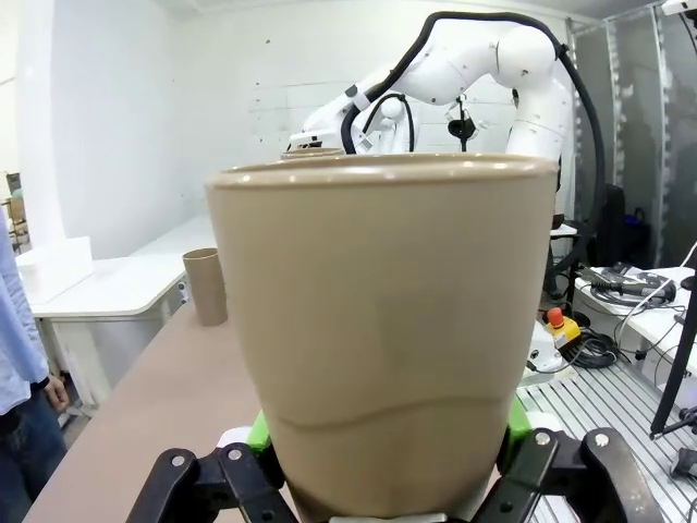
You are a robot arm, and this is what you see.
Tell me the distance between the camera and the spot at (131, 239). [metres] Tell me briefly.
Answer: Roughly 2.24 m.
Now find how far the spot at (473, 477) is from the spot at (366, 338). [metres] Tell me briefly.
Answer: It comes to 0.06 m.
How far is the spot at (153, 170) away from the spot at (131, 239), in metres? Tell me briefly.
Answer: It's about 0.61 m.
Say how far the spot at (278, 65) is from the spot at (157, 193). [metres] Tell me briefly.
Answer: My estimate is 1.48 m.
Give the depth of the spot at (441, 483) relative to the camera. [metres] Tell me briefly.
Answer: Looks like 0.09 m.
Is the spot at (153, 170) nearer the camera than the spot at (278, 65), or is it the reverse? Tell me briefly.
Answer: The spot at (153, 170) sits closer.
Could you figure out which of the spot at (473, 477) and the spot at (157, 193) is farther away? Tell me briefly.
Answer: The spot at (157, 193), by depth.
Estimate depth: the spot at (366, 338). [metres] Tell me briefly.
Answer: I'd estimate 0.07 m.
